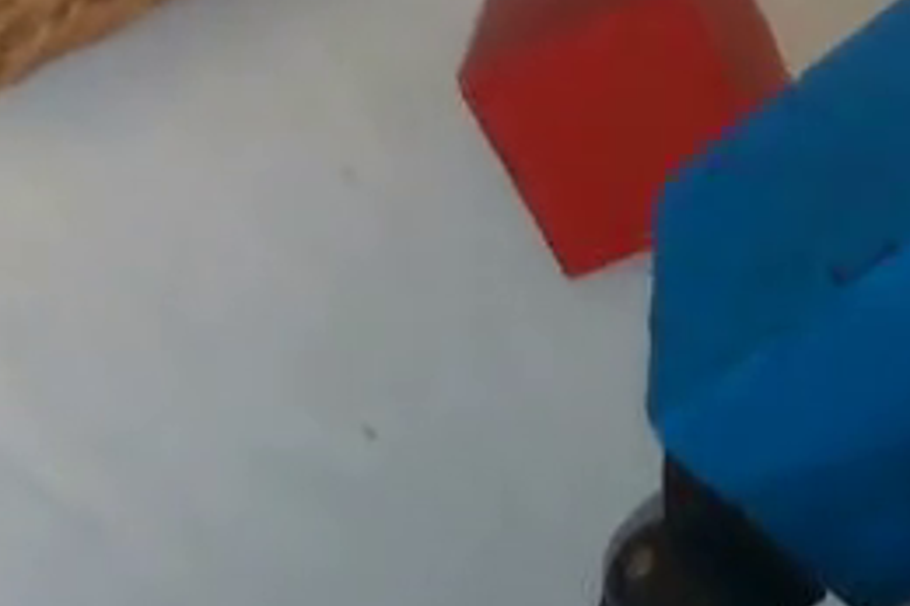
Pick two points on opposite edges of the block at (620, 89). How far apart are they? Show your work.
True size ≈ 6.2 cm
Opposite edges: (494, 149), (763, 22)
Apparent size = sqrt((763 - 494)^2 + (149 - 22)^2) = 297 px
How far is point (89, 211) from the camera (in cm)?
48.9
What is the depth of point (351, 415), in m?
0.518
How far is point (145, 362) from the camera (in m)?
0.513
